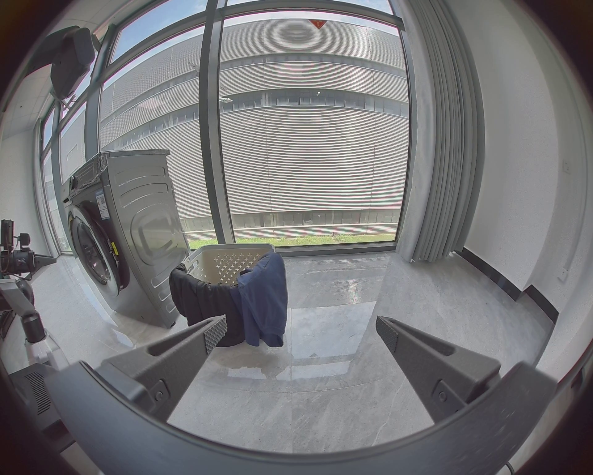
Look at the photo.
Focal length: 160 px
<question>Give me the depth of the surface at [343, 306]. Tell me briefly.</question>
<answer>Somewhere near 80.0 cm.</answer>
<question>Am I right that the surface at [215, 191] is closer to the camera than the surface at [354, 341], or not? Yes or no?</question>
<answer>No.</answer>
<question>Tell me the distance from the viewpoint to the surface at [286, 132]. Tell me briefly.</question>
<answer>97.7 cm from the camera.</answer>
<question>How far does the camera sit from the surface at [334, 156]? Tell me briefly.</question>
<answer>Somewhere near 106.2 cm.</answer>
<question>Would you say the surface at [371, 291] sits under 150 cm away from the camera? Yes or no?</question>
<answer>Yes.</answer>
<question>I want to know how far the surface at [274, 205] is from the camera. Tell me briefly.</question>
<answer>Roughly 120.0 cm.</answer>
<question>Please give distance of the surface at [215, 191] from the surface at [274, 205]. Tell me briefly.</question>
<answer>They're about 44.0 cm apart.</answer>
